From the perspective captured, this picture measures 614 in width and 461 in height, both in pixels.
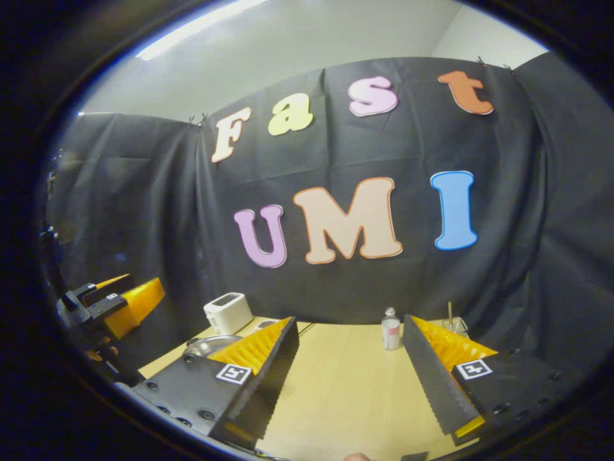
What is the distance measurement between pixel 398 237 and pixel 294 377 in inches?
26.11

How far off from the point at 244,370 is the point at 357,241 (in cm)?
70.5

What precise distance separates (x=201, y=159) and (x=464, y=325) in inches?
65.56

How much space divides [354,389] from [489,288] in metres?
0.70

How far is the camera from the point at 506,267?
0.53 m

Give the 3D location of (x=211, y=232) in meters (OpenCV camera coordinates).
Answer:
(-0.533, 0.010, 1.049)

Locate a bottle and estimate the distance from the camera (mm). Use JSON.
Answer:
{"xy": [390, 330], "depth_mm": 541}

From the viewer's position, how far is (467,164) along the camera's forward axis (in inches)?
21.47

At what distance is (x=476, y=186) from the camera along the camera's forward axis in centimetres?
54.7

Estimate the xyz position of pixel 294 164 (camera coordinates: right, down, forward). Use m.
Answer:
(-0.060, -0.308, 0.809)

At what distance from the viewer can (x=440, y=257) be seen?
63.3cm

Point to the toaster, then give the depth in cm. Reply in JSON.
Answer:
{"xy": [228, 312], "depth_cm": 85.7}

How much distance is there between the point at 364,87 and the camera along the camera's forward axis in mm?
651

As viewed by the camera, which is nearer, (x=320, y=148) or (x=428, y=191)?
(x=428, y=191)

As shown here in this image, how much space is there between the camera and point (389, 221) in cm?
68.2

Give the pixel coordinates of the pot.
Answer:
(209, 346)

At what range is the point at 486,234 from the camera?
1.813ft

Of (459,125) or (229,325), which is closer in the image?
(459,125)

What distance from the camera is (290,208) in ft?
2.75
